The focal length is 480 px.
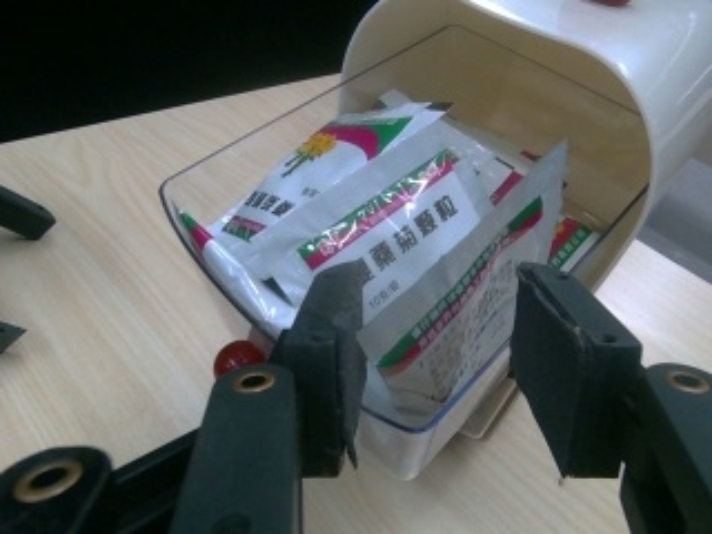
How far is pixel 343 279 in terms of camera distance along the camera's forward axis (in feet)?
0.296

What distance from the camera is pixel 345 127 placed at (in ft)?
0.609

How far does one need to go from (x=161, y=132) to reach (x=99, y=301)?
0.656 feet

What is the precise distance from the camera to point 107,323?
300 millimetres

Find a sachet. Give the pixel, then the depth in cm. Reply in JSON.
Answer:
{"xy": [414, 239], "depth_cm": 14.8}

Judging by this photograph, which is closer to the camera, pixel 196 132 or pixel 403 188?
pixel 403 188

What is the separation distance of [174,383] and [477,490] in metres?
0.175

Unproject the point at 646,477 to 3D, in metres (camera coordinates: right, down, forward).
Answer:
(0.041, 0.029, 0.064)

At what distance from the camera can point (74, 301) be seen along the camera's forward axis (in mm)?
309

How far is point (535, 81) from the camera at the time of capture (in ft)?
0.766

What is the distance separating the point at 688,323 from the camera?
1.186 ft

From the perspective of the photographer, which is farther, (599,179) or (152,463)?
(599,179)

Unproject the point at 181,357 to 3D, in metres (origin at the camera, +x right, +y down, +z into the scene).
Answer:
(-0.101, 0.052, 0.289)

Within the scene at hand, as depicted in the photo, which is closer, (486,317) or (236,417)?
(236,417)

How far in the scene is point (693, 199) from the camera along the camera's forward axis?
66.97 inches

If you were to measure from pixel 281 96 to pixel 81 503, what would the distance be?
52.4cm

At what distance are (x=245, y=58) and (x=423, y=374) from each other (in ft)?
2.214

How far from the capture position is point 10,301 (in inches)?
11.97
